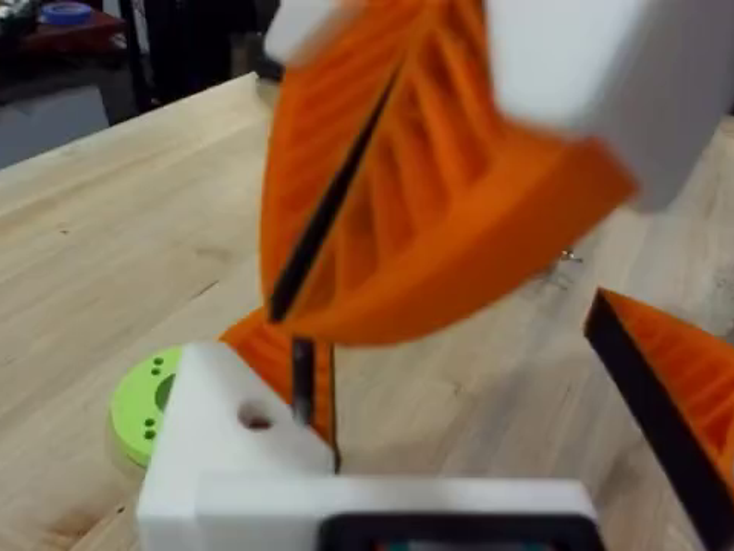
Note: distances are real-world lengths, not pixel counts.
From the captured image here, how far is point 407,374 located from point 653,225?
33.8cm

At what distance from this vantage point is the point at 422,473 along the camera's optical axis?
0.328 m

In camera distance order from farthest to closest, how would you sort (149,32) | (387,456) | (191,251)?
(149,32) > (191,251) > (387,456)

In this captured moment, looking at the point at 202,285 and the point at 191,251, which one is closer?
the point at 202,285

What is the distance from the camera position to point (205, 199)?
55.8 centimetres

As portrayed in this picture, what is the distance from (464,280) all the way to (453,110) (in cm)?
3.2

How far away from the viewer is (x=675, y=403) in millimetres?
107

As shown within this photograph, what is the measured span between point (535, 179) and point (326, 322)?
0.048m

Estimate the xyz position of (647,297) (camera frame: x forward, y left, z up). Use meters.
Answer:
(0.480, -0.233, -0.019)

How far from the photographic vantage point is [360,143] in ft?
0.393

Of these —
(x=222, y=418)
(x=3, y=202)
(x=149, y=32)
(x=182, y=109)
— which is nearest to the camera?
(x=222, y=418)

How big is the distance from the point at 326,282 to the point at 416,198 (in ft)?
0.085

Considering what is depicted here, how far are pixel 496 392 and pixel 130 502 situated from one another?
237 mm

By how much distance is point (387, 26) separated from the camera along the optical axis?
12.7 centimetres

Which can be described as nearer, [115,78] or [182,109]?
[182,109]

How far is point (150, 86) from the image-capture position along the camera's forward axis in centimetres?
245.7

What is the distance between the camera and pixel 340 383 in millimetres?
377

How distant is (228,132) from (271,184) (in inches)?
23.41

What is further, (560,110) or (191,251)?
(191,251)

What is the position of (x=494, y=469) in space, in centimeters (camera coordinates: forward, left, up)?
(33.6, -7.5, -11.5)

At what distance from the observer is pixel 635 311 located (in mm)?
130

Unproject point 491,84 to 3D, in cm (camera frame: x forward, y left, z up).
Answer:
(9.4, -2.0, 3.1)

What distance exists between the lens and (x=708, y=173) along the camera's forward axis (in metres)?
0.678
